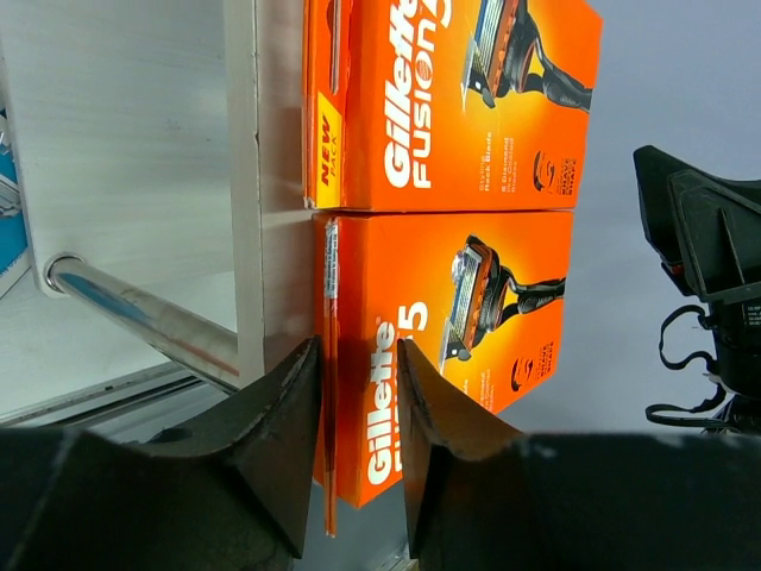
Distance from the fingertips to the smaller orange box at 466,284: 0.057 meters.
